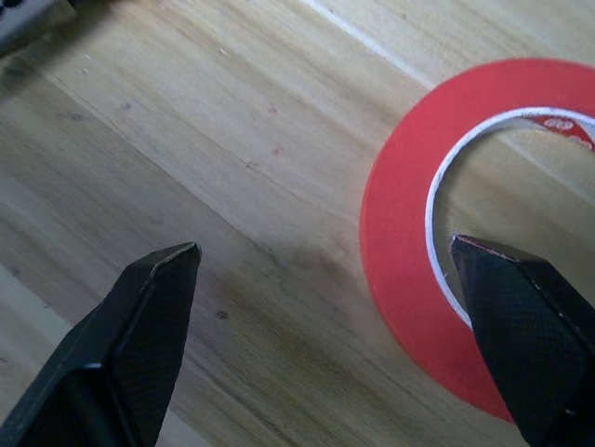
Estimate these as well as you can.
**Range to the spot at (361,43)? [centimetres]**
13.0 cm

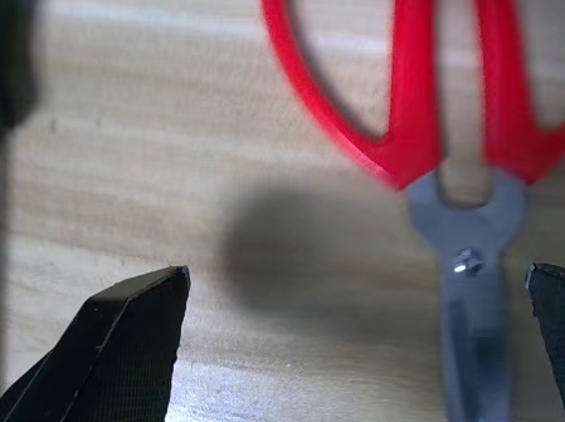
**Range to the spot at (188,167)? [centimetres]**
12.2 cm

